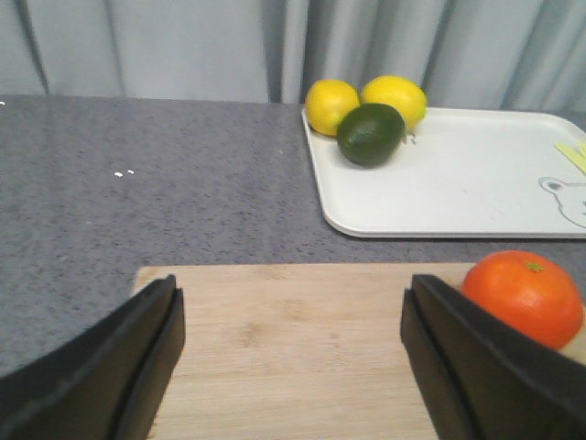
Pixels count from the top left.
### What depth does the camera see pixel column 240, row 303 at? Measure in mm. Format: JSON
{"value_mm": 311}

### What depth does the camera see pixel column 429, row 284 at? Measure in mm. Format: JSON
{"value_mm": 109}

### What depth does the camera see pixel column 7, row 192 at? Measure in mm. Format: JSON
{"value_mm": 409}

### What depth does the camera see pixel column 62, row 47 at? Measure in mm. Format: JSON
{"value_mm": 536}

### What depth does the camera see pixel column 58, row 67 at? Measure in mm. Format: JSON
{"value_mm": 550}

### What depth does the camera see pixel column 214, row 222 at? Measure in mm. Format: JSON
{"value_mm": 402}

